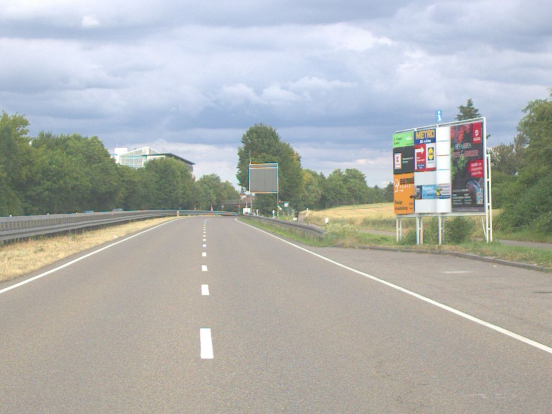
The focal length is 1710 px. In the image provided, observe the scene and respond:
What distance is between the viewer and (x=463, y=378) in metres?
14.8

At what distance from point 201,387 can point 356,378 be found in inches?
57.0

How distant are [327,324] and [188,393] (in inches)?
304

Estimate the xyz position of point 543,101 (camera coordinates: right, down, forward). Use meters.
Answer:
(11.72, -4.58, 74.70)

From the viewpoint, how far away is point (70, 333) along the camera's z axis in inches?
781

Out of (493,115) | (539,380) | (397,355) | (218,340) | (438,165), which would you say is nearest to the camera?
(539,380)

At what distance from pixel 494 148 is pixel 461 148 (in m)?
2.57

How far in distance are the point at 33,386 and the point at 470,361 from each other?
4557mm

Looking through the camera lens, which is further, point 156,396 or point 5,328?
point 5,328

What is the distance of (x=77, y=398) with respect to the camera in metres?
13.1

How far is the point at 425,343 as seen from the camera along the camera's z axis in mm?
18668

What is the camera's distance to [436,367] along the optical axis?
51.7ft

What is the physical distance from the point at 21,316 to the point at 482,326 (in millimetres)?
6139

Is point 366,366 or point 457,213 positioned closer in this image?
point 366,366

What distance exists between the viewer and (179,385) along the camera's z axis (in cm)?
1419

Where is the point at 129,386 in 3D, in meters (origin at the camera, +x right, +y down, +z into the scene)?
(-1.21, 1.48, 14.08)

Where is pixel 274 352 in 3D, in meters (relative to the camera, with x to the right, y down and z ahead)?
(-0.02, 1.49, 17.54)

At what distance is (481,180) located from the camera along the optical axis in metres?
52.5

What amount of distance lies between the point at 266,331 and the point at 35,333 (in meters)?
2.70

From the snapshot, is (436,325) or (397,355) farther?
(436,325)

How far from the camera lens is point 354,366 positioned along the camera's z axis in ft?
52.0

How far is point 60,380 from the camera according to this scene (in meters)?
14.7

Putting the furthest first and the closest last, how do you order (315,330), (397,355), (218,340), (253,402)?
1. (315,330)
2. (218,340)
3. (397,355)
4. (253,402)
